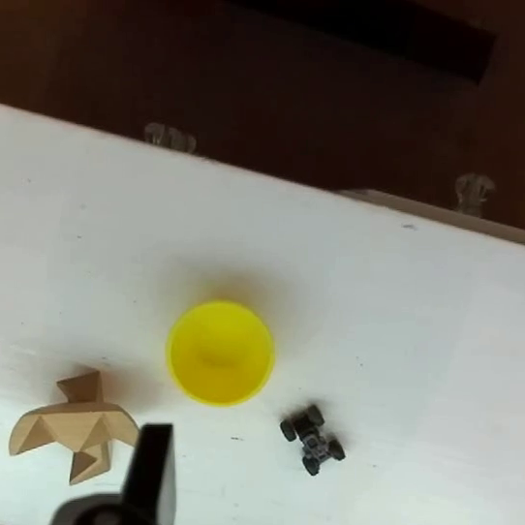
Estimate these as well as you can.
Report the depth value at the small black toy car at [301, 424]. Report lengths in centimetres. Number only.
42.2
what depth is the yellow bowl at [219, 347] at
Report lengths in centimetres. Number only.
39.9
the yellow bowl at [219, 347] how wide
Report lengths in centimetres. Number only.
5.9
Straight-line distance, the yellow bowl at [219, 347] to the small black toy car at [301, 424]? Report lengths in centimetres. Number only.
7.0
